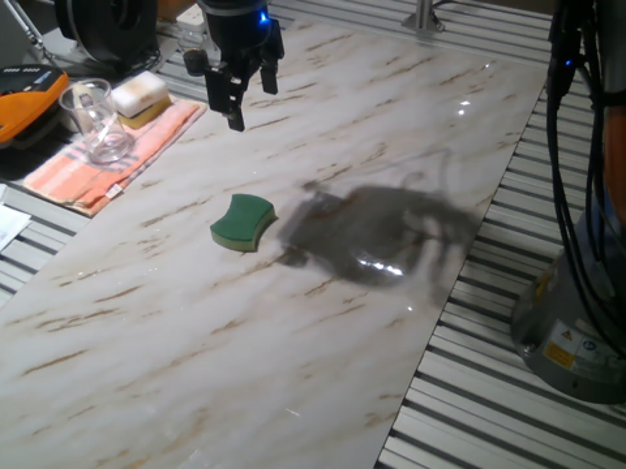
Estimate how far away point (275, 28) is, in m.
0.798
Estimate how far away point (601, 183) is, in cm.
53.6
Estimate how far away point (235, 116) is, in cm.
78.5
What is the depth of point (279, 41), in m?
0.817
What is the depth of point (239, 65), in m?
0.750
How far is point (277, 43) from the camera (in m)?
0.814
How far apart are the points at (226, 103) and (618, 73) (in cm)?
45.0
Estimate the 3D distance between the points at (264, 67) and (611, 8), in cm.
48.2
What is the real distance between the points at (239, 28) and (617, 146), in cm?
43.8
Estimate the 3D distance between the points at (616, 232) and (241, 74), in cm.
47.3
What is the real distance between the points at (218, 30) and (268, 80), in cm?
14.1
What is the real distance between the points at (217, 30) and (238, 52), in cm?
3.7
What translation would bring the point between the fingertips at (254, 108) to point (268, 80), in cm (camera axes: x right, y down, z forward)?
1.7, -4.3, 1.1
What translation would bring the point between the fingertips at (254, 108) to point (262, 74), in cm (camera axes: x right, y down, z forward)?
1.0, -4.9, 0.8
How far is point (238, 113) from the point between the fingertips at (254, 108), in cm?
5.7
